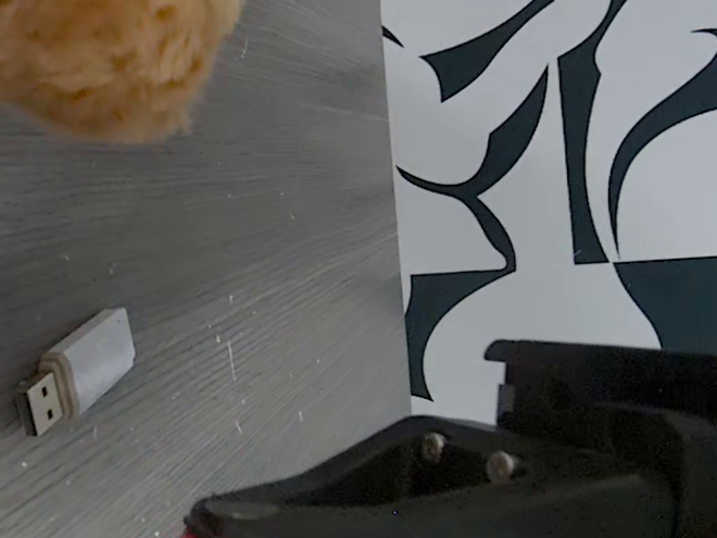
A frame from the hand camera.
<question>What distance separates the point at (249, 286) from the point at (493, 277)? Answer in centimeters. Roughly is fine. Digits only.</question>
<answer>43</answer>
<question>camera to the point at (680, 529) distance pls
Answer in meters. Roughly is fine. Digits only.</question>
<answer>0.15</answer>
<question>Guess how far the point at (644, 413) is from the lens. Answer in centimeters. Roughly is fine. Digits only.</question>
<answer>16</answer>
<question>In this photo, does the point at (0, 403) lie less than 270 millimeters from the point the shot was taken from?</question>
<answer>Yes.</answer>
